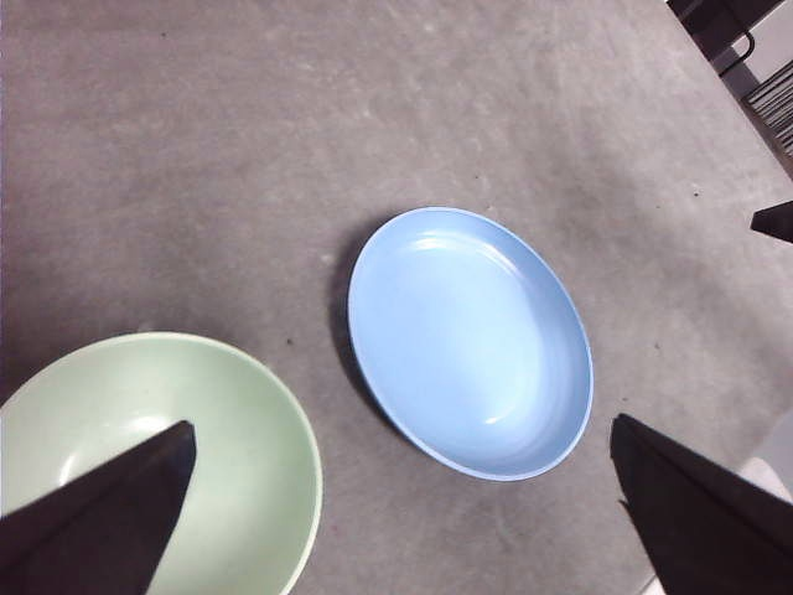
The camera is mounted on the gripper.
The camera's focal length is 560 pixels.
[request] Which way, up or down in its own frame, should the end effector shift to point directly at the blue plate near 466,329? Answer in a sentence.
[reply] Go down.
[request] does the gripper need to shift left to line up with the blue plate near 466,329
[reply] No
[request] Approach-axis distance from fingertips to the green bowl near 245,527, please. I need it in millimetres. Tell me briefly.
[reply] Still 116 millimetres.
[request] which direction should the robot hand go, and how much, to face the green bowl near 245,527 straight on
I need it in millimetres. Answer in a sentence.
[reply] Move 80 millimetres left and 132 millimetres down.
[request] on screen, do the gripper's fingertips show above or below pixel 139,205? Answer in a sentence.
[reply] In the image, the gripper's fingertips are below pixel 139,205.
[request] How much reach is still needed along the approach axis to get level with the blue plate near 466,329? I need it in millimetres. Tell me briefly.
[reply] Around 270 millimetres to go.
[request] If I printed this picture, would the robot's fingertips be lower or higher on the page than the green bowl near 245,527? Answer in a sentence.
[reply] The robot's fingertips are higher in the picture.
